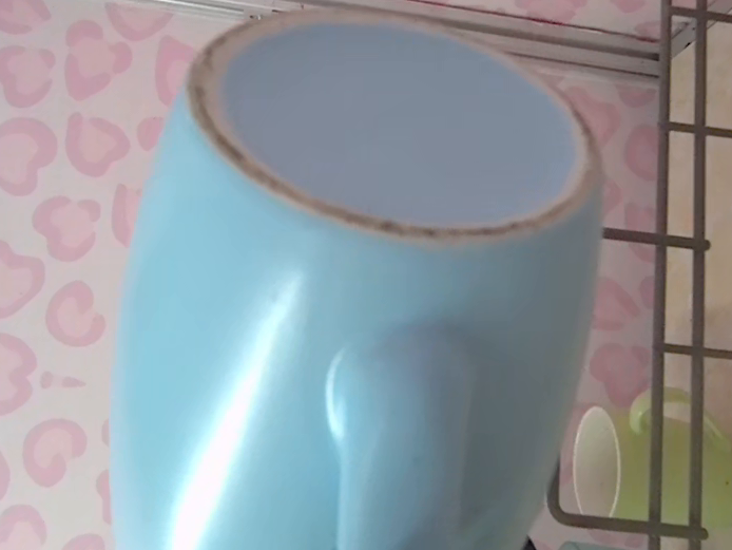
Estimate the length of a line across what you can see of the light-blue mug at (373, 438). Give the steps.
Actual size ≈ 6.0 cm
Edges: (115, 367), (545, 486)
Apparent size = √((545 − 115)² + (486 − 367)²) = 446 px
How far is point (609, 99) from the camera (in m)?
0.774
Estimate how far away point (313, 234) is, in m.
0.074
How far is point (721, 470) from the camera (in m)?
0.506
